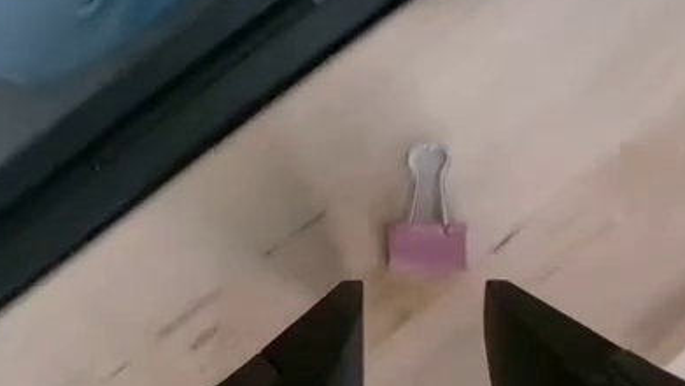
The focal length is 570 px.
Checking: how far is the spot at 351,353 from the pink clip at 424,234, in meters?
0.038 meters
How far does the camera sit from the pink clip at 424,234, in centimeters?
11.2 centimeters
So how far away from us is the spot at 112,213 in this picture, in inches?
4.4 inches
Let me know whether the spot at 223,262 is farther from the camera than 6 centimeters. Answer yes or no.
yes
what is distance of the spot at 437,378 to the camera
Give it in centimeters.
11.4 centimeters
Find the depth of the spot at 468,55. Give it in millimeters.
115 millimeters
